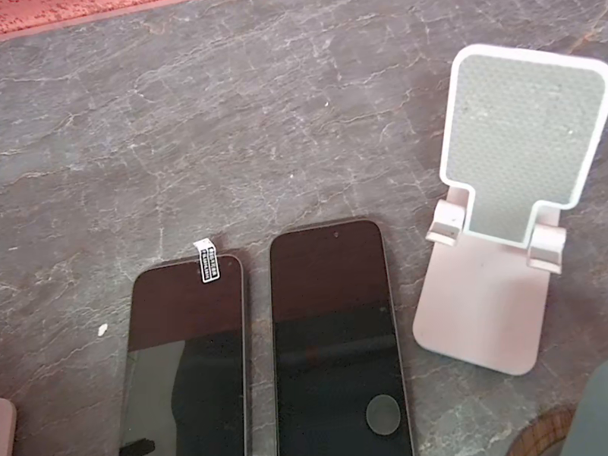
Where along the depth axis is the point at [14, 96], counting from the camera in cm? About 45 cm.
Report the depth value at the point at [127, 429]. In cm, please. About 29 cm.
Tell me how far into the scene the point at [445, 418] sits, measured from the camera. In cm, please. About 26 cm.
Depth of the point at [346, 193] from the viewer in cm? About 34 cm.
The point at [291, 66] — depth in cm? About 40 cm.
How far off is the point at [445, 418] from the point at [291, 66] in cm? About 27 cm.
What's the camera depth reading for the point at [134, 222] in cm? About 36 cm.
From where this photo was taken, how far away is the point at [61, 108] in cm? About 43 cm.
